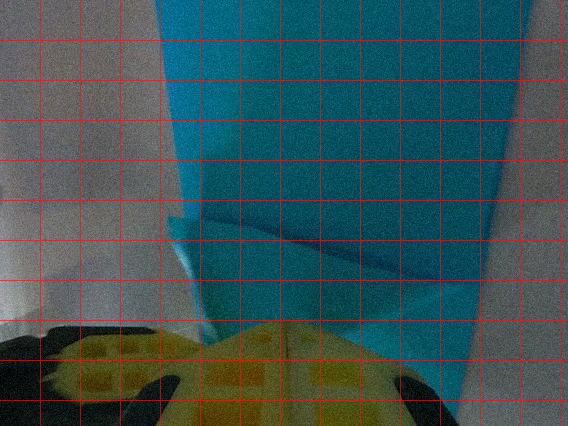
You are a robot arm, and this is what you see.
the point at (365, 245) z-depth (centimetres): 9
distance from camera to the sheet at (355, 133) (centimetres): 9
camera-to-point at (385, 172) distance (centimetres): 8
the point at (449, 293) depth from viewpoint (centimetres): 8
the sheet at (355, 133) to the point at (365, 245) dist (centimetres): 3
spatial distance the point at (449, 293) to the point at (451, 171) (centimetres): 3
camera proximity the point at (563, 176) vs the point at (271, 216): point at (563, 176)
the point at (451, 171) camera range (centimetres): 8
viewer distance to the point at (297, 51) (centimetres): 9
